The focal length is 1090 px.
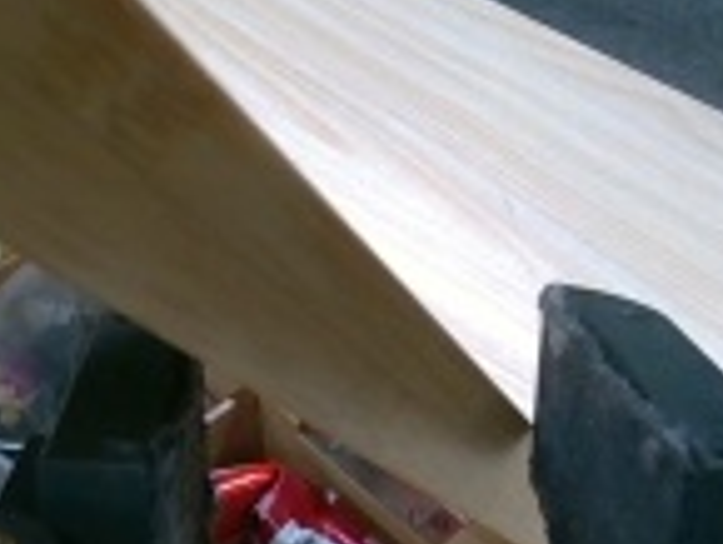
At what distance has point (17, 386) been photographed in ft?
0.773

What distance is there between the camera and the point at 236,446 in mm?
223

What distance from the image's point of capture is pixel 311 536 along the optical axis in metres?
0.208

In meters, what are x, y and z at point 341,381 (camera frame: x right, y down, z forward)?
(-0.002, 0.008, 0.082)

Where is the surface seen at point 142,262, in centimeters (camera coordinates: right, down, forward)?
(-1.3, -0.1, 6.2)

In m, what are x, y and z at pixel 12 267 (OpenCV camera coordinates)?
(-0.082, -0.001, 0.249)

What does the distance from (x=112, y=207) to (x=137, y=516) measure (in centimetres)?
2.3

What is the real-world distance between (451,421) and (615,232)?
0.292m

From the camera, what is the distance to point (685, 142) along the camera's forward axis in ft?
1.343

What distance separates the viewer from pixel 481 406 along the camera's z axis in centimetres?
9.5

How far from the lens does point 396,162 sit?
395 millimetres

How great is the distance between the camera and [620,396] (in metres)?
0.080

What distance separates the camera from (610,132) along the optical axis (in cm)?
41.1

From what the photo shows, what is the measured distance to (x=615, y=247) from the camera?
36.9cm
